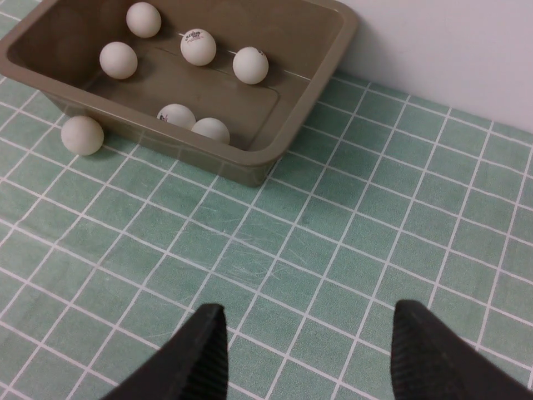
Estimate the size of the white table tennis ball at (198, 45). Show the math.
True size ≈ 4.1 cm
Edge pixels: (198, 29), (198, 65)
Apparent size = 65 - 29 = 36 px
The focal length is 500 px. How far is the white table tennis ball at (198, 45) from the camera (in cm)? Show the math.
Depth = focal length × true size / apparent size = 500 × 4.1 / 36 = 56.9 cm
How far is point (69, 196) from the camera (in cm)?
51.2
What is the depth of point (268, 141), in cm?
55.2
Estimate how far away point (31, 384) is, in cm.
41.5
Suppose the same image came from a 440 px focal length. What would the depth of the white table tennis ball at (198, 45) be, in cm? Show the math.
Depth = focal length × true size / apparent size = 440 × 4.1 / 36 = 50.1 cm
